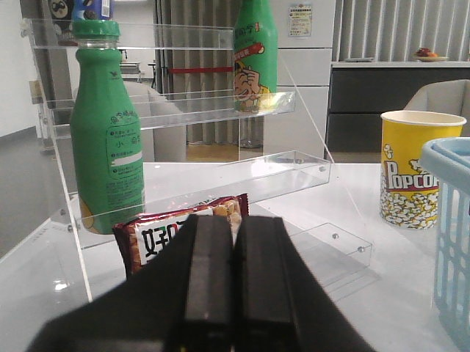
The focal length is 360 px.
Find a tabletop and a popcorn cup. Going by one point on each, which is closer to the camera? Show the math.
Tabletop: at (382, 279), depth ~ 46.3 cm
Popcorn cup: at (411, 169), depth ~ 55.7 cm
Comparison: 46.3 < 55.7
Closer: tabletop
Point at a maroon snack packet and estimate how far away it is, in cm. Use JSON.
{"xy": [160, 230], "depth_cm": 33.8}
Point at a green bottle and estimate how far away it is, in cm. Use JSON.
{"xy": [109, 132], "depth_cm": 33.8}
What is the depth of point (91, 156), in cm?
34.3
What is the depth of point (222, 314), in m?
0.07
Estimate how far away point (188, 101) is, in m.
0.46
